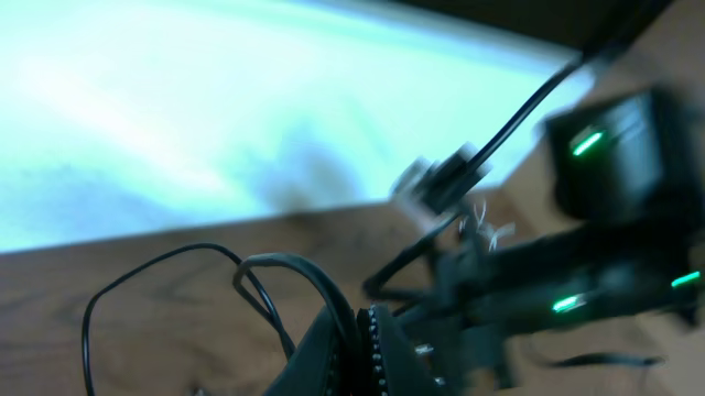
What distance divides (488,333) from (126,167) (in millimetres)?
447

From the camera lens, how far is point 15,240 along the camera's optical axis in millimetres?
443

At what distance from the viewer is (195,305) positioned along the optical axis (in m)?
0.482

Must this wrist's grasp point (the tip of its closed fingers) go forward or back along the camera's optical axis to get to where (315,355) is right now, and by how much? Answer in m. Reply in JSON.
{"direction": "back", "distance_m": 0.029}

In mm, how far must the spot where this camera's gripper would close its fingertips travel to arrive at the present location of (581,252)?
152

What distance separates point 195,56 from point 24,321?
1.161 ft

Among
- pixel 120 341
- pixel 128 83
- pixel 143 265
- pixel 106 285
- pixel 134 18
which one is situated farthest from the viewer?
pixel 143 265

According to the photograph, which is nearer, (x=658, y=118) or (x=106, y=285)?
(x=658, y=118)

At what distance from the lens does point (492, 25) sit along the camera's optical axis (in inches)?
21.47

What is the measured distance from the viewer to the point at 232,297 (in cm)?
50.9

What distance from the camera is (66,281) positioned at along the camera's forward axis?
44.0 cm

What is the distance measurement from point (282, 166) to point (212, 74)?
0.669 feet

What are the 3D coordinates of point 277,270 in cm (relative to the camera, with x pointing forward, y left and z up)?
(56.3, 12.3, -11.2)

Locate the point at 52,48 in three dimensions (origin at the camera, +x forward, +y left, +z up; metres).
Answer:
(0.306, 0.262, 0.130)

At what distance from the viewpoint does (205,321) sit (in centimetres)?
47.3

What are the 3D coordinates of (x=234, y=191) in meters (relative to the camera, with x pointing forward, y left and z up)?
(0.568, 0.192, 0.011)

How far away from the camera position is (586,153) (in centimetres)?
16.5

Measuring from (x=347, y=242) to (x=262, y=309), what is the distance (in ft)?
0.655

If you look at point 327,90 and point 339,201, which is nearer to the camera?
point 327,90

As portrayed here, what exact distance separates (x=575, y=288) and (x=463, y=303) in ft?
0.205

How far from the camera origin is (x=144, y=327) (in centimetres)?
44.1

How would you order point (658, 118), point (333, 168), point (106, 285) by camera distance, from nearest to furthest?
1. point (658, 118)
2. point (106, 285)
3. point (333, 168)

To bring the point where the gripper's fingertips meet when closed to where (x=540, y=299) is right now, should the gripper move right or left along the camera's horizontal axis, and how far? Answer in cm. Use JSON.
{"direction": "right", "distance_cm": 9.8}

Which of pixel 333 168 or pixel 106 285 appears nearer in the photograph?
pixel 106 285

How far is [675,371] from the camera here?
764 mm

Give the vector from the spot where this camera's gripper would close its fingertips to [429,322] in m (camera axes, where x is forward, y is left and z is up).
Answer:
(0.083, -0.038, -0.028)

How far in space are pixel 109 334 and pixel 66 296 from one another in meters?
0.073
